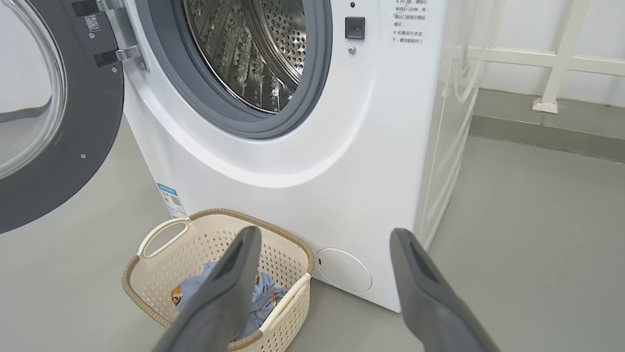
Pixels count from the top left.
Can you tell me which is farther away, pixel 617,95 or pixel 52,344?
pixel 617,95
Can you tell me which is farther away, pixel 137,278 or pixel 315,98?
pixel 137,278
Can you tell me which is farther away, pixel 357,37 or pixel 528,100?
pixel 528,100
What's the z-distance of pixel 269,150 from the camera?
497 mm
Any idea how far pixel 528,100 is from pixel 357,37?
965 mm
